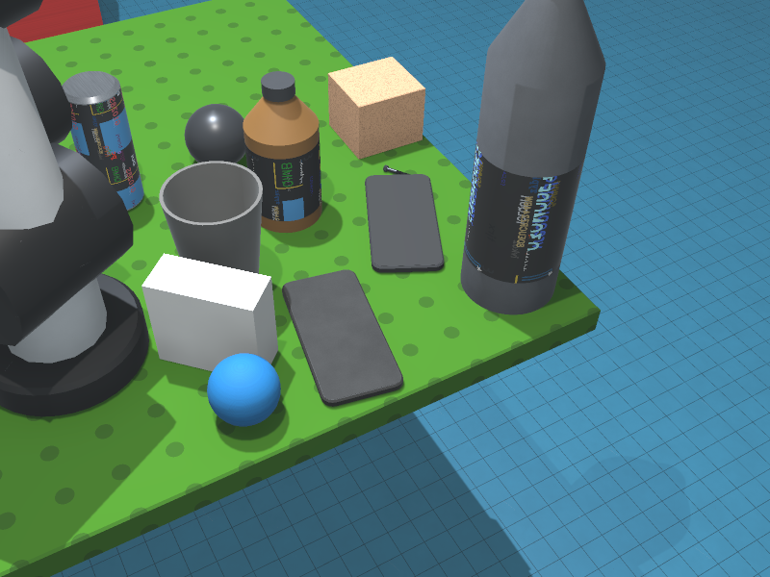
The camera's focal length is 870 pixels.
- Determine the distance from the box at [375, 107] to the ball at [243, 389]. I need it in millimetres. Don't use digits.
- three hundred seventy-eight millimetres
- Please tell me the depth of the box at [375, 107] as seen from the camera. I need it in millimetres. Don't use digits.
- nine hundred one millimetres
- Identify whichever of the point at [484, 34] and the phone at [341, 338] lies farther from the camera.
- the point at [484, 34]
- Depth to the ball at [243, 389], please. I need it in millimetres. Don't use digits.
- six hundred forty-nine millimetres
